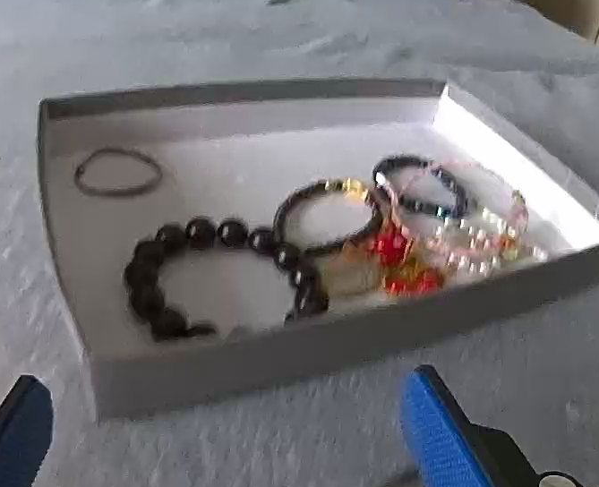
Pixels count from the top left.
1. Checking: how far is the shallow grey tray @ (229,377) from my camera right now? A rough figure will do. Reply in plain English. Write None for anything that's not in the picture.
The camera depth at the shallow grey tray @ (229,377) is 181 mm.
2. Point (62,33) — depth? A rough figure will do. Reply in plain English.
The camera is separated from point (62,33) by 465 mm.
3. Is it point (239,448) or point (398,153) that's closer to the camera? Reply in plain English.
Comparing point (239,448) and point (398,153), the smaller distance from the camera belongs to point (239,448).
